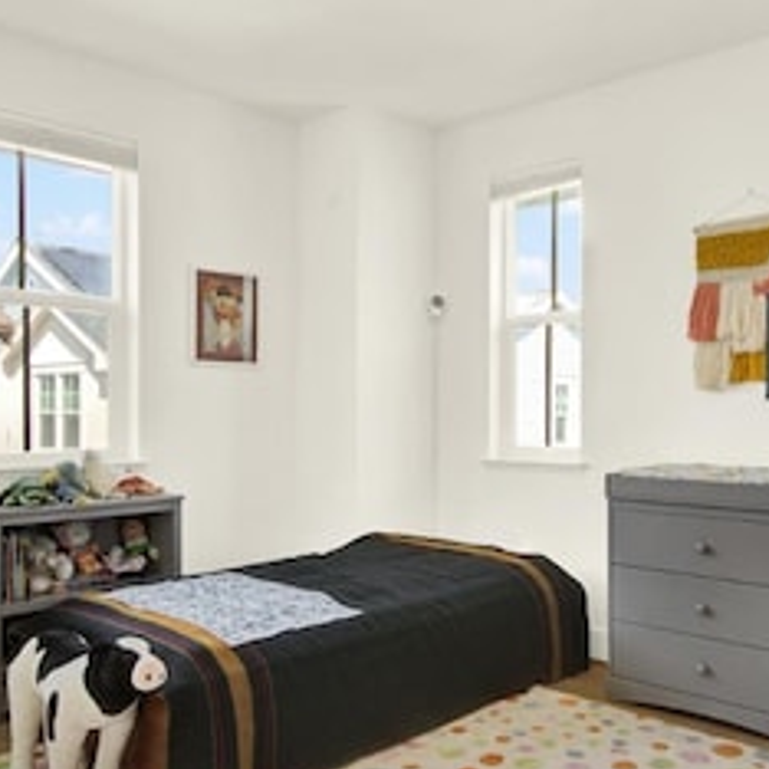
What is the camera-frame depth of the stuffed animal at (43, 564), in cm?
343.2
